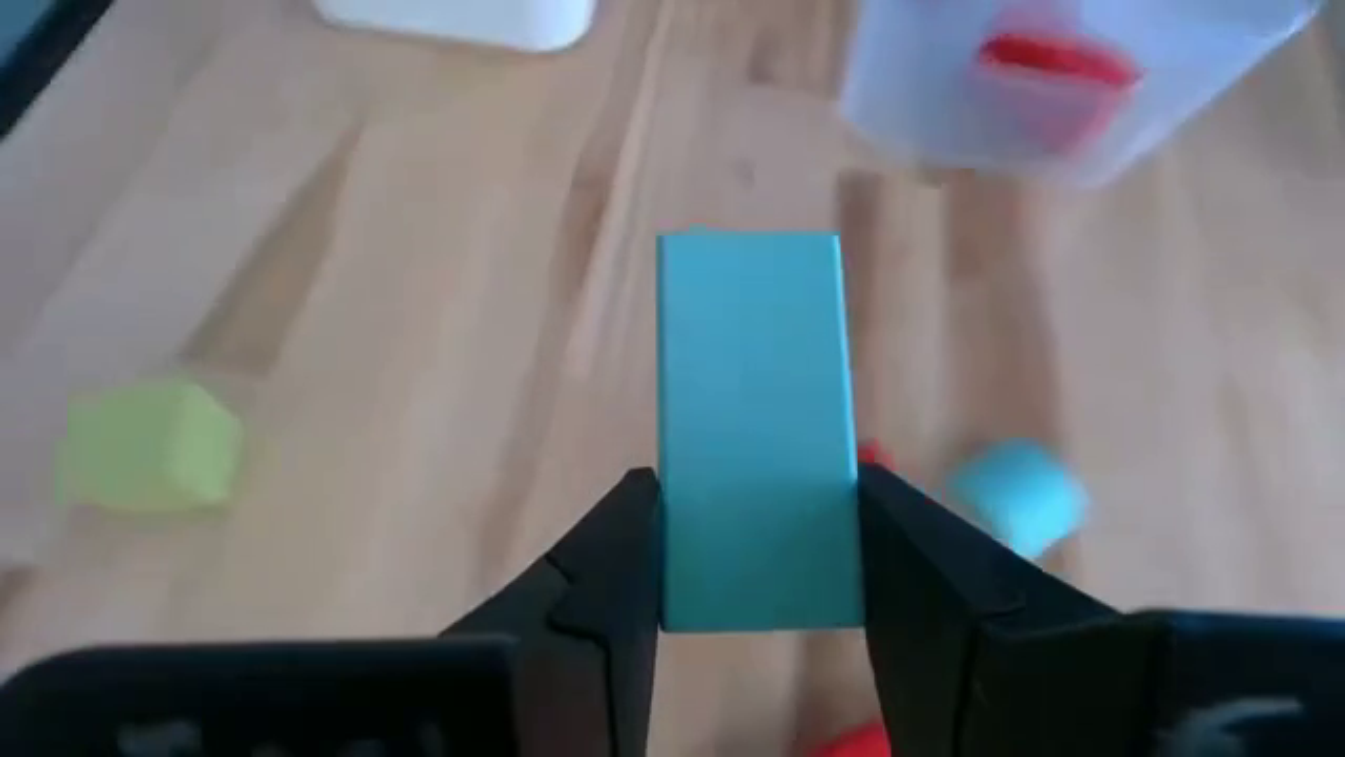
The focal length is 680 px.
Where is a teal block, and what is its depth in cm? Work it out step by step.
Pixel: (1020, 490)
Endpoints: (981, 454), (1064, 538)
Apparent size = sqrt((1064 - 981)^2 + (538 - 454)^2) = 118 px
Real size: about 3.5 cm
Distance from the camera = focal length * real size / apparent size = 680 * 3.5 / 118 = 20.2 cm
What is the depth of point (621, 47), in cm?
30.0
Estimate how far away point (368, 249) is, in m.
0.24
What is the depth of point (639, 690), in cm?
7.9
